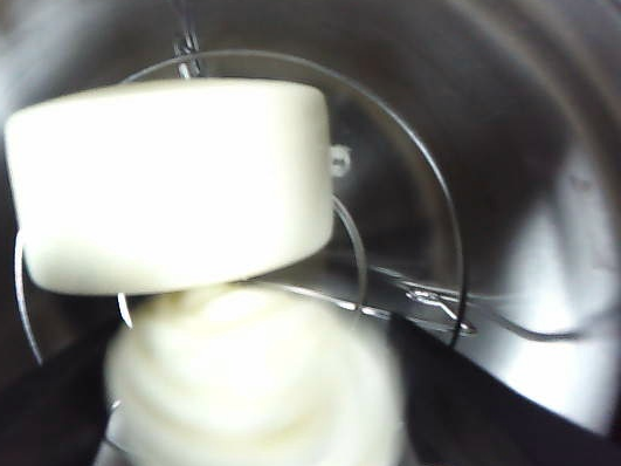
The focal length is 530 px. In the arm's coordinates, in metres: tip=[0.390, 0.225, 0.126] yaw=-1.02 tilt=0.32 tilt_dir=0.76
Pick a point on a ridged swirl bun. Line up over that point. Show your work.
Ridged swirl bun: pixel (253, 397)
Spot straight below the gripper: (260, 333)
Offset right in the image ≈ 0.000 m
Offset up in the image ≈ -0.005 m
Image right, in the arm's axes = (cos(yaw), sin(yaw)) = (cos(-1.02), sin(-1.02)) = (0.523, -0.852)
Image up, in the arm's axes = (-sin(yaw), cos(yaw)) = (0.852, 0.523)
Move = offset right * image right + offset up * image up = 0.000 * (0.523, -0.852) + (-0.005) * (0.852, 0.523) = (-0.004, -0.003) m
Target = tip + move = (0.390, 0.225) + (-0.004, -0.003) = (0.386, 0.222) m
Distance to move = sqrt((-0.004)^2 + (-0.003)^2) = 0.005 m
Lined up before the move (within 0.02 m)? 0.005 < 0.02, so yes
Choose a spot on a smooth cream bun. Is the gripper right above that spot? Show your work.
Smooth cream bun: pixel (166, 186)
Spot straight below the gripper: (260, 333)
Offset right in the image ≈ -0.013 m
Offset up in the image ≈ 0.035 m
Image right, in the arm's axes = (cos(yaw), sin(yaw)) = (cos(-1.02), sin(-1.02)) = (0.523, -0.852)
Image up, in the arm's axes = (-sin(yaw), cos(yaw)) = (0.852, 0.523)
Move = offset right * image right + offset up * image up = -0.013 * (0.523, -0.852) + 0.035 * (0.852, 0.523) = (0.023, 0.029) m
Target = tip + move = (0.390, 0.225) + (0.023, 0.029) = (0.413, 0.254) m
Distance to move = sqrt(0.023^2 + 0.029^2) = 0.037 m
Lined up (within 0.02 m)? 0.037 >= 0.02, so no
